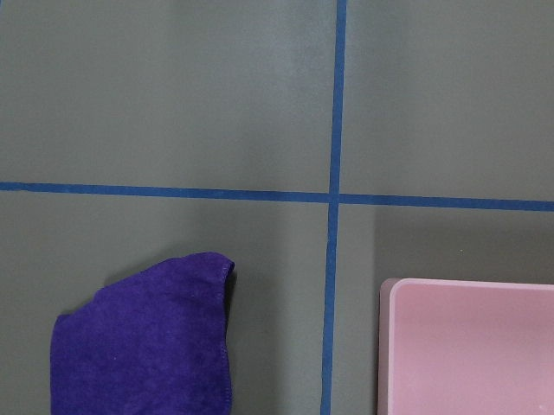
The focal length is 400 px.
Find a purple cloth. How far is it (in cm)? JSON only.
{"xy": [141, 350], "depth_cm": 41.0}
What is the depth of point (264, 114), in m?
0.43
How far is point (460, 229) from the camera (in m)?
0.40
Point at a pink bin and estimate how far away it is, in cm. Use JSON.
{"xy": [466, 347], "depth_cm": 38.2}
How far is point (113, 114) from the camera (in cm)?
44.3
